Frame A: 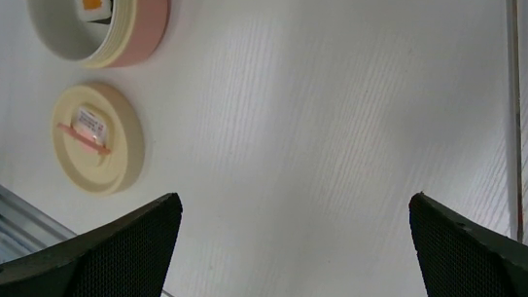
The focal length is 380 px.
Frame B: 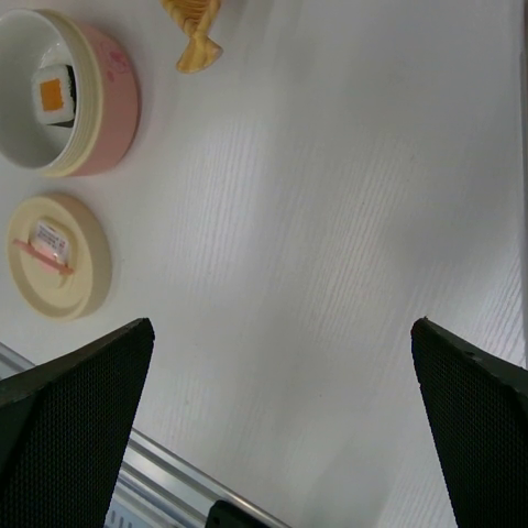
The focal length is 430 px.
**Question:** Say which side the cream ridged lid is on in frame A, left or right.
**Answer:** left

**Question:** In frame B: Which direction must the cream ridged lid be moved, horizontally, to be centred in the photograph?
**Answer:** right

